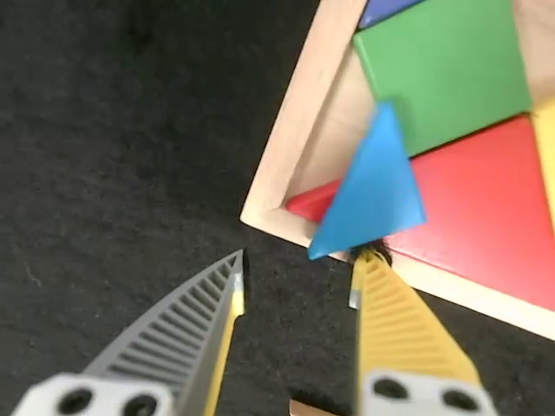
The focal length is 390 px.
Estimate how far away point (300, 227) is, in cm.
11.6
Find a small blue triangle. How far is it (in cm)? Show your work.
Position in the image: (373, 186)
Endpoints: (344, 177), (425, 216)
Apparent size = √((425 − 344)² + (216 − 177)²) = 90 px
Actual size ≈ 2.3 cm
Distance from the camera = focal length × actual size / apparent size = 390 × 2.3 / 90 = 10.0 cm
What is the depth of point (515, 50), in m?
0.09
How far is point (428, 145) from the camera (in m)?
0.10
